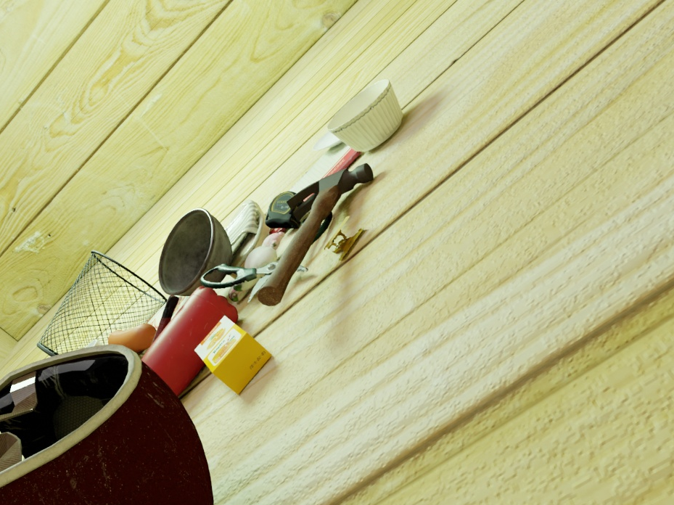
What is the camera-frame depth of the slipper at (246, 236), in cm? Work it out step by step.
Edges: (264, 219), (230, 264)
Physical span parallel to the image plane ≈ 9.8 cm
Span in the image = √((264 − 230)² + (264 − 219)²) = 56 px
Focal length ≈ 670 px
Depth = focal length × physical span / span in the image = 670 × 9.8 / 56 = 117.3 cm
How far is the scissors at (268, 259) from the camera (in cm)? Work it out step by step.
Edges: (203, 285), (329, 214)
Physical span parallel to the image plane ≈ 19.9 cm
Span in the image = √((329 − 203)² + (285 − 214)²) = 145 px
Depth = focal length × physical span / span in the image = 670 × 19.9 / 145 = 92.0 cm
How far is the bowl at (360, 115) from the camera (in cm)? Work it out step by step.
Edges: (329, 132), (391, 83)
Physical span parallel to the image plane ≈ 11.9 cm
Span in the image = √((391 − 329)² + (132 − 83)²) = 79 px
Depth = focal length × physical span / span in the image = 670 × 11.9 / 79 = 100.9 cm
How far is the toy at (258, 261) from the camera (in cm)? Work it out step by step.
Edges: (283, 230), (229, 299)
Physical span parallel to the image plane ≈ 12.7 cm
Span in the image = √((283 − 229)² + (299 − 230)²) = 88 px
Depth = focal length × physical span / span in the image = 670 × 12.7 / 88 = 96.7 cm
